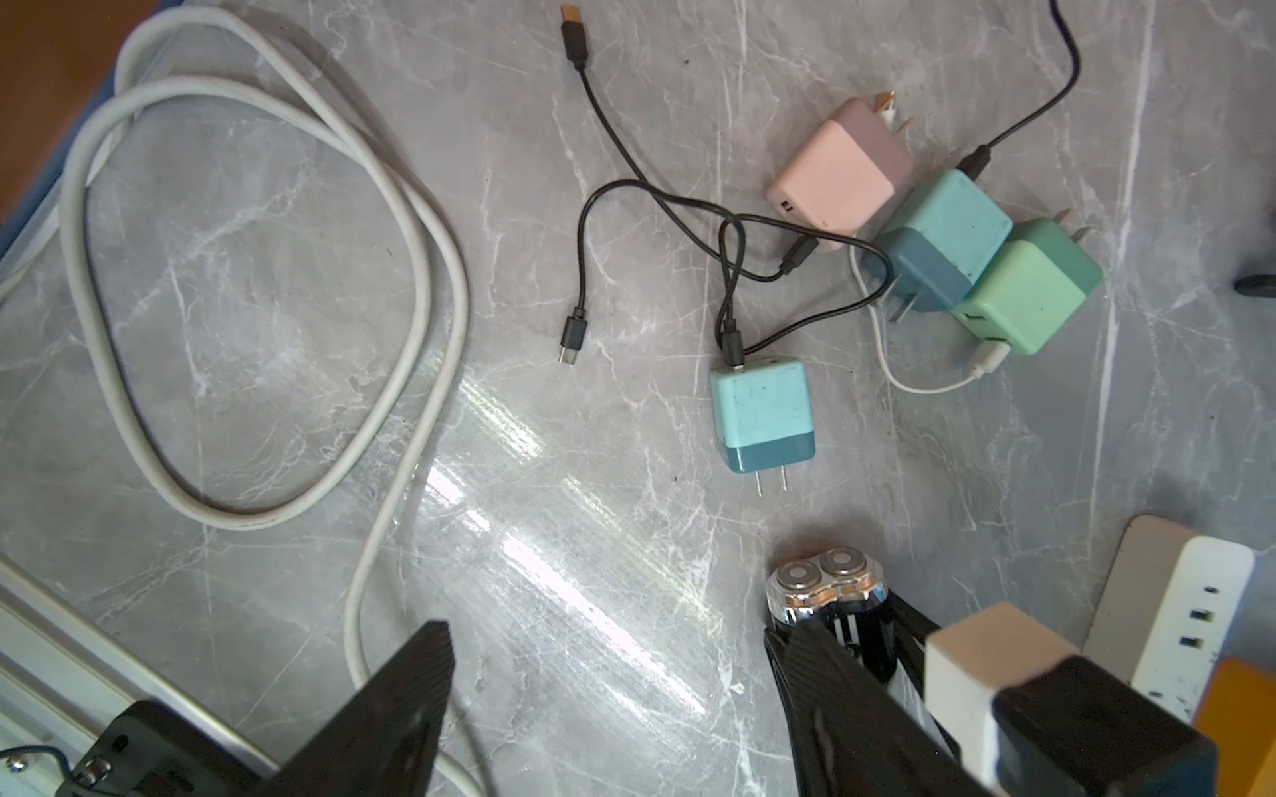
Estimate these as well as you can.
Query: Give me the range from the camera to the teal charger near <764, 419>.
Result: Approximately 20.4 cm.
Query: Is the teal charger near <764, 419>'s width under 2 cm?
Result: no
